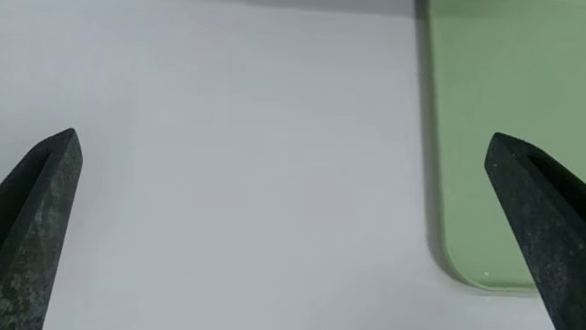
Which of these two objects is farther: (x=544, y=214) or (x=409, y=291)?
(x=409, y=291)

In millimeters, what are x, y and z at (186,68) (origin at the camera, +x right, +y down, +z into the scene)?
(-84, -76, 425)

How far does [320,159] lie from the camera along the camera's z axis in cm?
42.0

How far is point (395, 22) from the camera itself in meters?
0.466

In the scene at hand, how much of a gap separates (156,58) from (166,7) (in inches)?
1.88

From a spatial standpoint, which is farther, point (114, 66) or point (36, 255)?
point (114, 66)

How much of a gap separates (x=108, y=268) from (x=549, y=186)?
32.5 cm

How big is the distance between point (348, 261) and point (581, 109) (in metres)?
0.235

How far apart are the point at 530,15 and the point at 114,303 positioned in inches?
16.25

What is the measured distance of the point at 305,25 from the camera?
17.80 inches

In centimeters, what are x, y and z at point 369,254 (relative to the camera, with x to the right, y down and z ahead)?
(5.4, 6.5, 40.4)

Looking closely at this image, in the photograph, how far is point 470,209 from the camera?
425 millimetres

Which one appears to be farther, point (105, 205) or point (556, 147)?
point (556, 147)

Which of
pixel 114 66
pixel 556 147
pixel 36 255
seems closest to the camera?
pixel 36 255

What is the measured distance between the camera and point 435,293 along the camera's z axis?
1.322 ft

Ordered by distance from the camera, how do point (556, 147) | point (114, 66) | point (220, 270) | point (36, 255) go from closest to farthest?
point (36, 255) → point (220, 270) → point (114, 66) → point (556, 147)

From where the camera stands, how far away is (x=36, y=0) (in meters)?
0.422

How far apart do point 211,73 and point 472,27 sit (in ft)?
0.735

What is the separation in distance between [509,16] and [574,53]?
6.2cm

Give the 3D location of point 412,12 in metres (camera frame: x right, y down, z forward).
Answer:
(0.100, -0.129, 0.472)

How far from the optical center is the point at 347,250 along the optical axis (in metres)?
0.402

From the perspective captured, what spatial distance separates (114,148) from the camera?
397 mm

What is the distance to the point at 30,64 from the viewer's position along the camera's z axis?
406 mm
